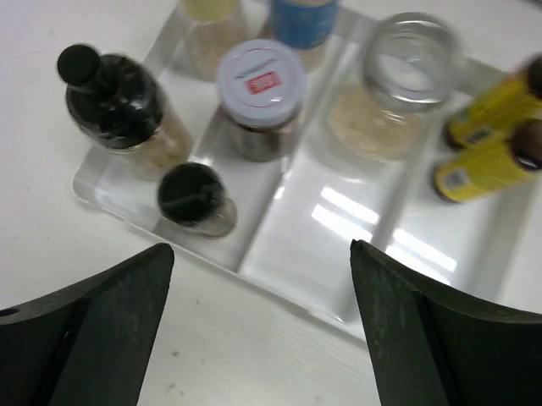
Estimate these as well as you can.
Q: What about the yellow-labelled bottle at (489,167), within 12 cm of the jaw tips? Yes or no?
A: no
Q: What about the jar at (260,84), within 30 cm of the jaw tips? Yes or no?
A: yes
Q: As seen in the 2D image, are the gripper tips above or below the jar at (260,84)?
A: below
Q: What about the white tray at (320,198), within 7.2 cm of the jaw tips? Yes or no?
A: no
